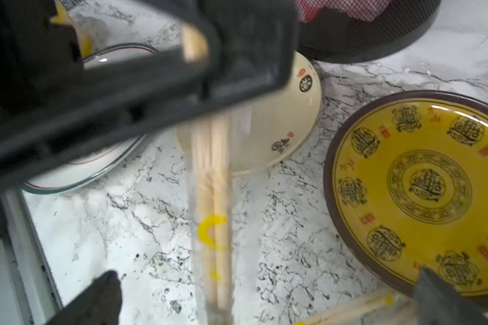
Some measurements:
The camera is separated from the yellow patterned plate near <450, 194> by 21.4 cm.
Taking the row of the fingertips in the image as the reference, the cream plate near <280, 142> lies above it.
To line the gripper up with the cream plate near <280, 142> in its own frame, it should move 0.9 cm to the right and 5.0 cm down.
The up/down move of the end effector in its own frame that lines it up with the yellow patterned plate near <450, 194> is 5.2 cm down.
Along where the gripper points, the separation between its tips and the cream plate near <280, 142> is 17.6 cm.
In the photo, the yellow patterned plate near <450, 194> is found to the right of the gripper.
